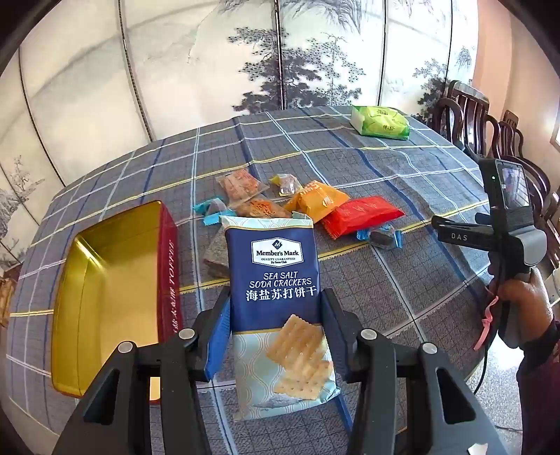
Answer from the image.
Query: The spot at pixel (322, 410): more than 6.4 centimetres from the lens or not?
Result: Yep
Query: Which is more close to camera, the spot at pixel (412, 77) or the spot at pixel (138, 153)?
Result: The spot at pixel (138, 153)
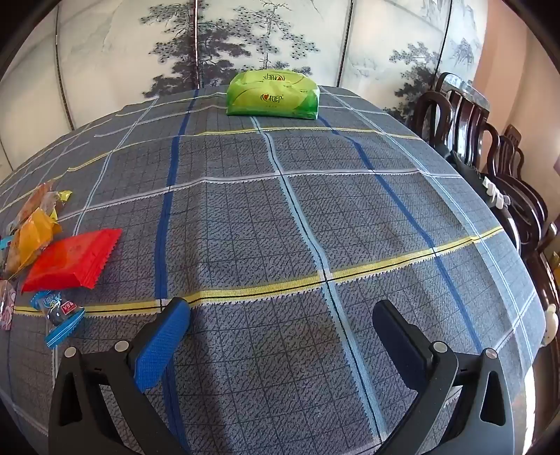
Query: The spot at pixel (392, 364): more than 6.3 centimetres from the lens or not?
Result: Yep
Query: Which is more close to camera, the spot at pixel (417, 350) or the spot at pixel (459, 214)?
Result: The spot at pixel (417, 350)
